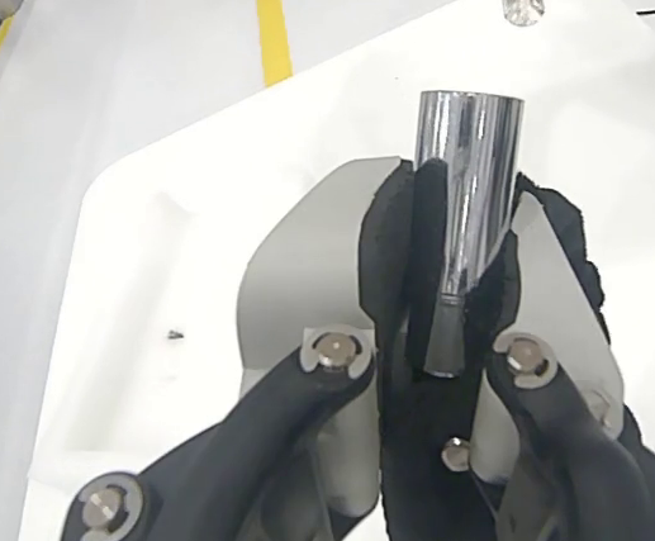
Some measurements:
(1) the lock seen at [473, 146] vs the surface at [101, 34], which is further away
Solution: My answer is the surface at [101, 34].
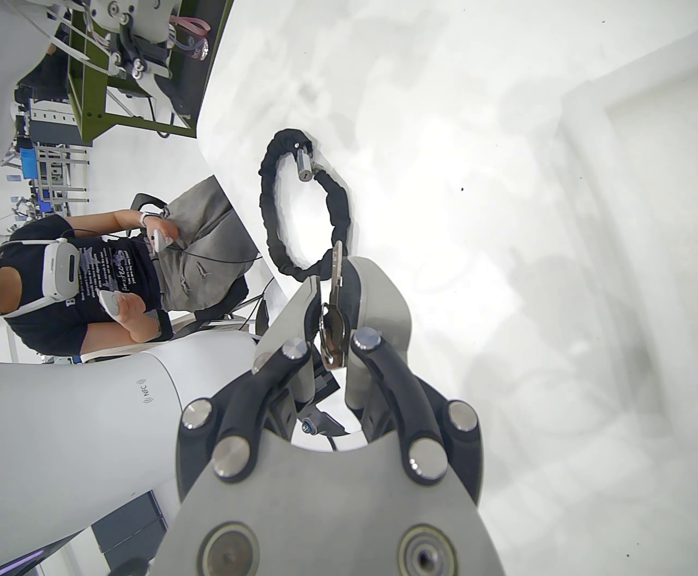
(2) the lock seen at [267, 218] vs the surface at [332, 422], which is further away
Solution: My answer is the surface at [332, 422].
